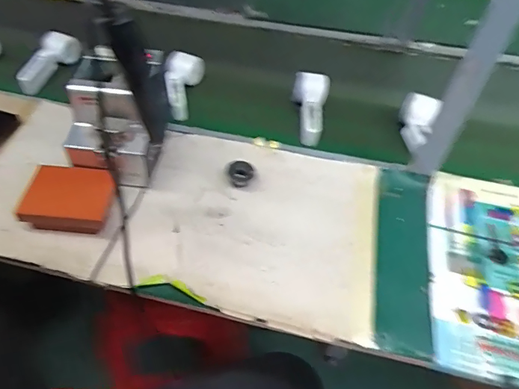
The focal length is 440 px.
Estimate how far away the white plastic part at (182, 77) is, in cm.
89.5
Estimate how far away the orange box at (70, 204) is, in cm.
68.7
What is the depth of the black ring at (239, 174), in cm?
73.1
